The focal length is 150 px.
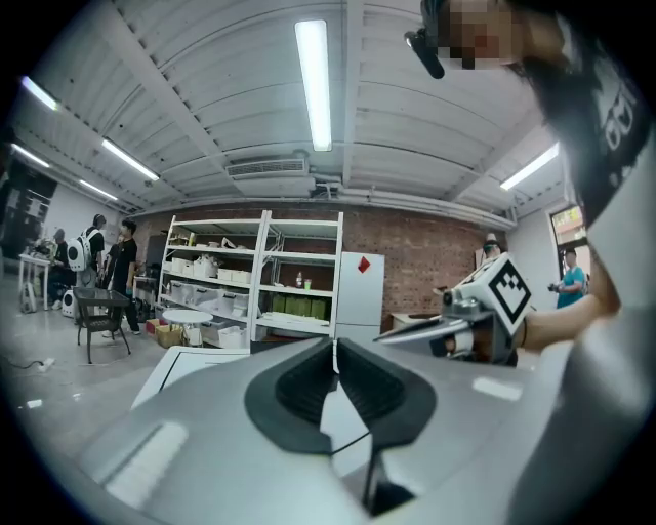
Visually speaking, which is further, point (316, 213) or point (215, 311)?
point (316, 213)

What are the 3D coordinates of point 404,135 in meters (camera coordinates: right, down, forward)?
(0.919, -1.587, 1.507)

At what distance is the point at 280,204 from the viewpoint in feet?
8.814

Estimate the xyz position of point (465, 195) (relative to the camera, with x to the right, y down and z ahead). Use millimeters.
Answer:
(2584, -1290, 2268)

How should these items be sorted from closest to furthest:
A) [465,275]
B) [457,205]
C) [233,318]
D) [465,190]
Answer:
[233,318] → [465,190] → [457,205] → [465,275]

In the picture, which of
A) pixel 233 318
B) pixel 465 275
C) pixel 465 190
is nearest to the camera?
pixel 233 318

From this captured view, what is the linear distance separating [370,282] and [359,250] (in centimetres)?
83.4

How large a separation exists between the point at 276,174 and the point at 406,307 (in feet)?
9.616

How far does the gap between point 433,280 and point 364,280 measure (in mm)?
1480

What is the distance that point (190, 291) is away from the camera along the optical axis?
1.736m

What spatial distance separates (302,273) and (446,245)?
2599mm

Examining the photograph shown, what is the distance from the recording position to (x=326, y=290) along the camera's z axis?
7.600 feet

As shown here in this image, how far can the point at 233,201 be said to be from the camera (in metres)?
2.710

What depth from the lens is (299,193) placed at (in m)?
2.436

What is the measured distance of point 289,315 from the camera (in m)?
1.853

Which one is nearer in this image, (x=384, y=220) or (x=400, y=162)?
(x=400, y=162)

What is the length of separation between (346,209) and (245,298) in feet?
6.910

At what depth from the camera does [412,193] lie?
261.4 cm

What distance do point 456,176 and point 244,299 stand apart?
3664mm

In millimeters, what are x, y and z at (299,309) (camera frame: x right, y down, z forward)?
(-402, 607, 1944)

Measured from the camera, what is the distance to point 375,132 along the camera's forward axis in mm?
1546

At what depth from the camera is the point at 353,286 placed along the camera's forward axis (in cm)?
178.5
